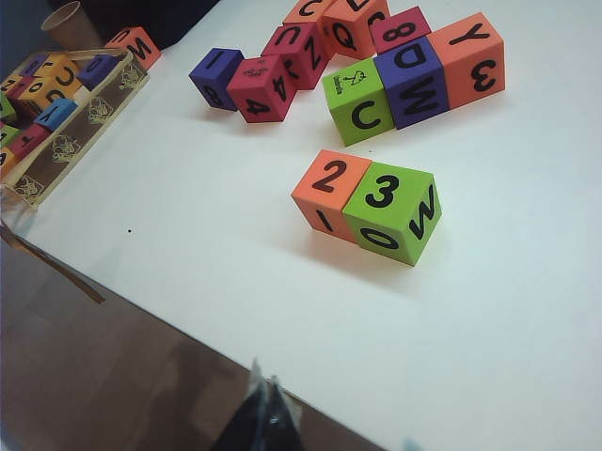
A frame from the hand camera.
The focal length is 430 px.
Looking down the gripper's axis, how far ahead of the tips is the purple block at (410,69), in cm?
32

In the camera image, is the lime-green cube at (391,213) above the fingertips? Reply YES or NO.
YES

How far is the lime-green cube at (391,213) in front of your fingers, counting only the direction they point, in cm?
19

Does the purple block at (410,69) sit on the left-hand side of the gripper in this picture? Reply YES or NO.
NO

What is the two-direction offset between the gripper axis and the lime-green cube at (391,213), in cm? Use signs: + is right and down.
(6, 7)

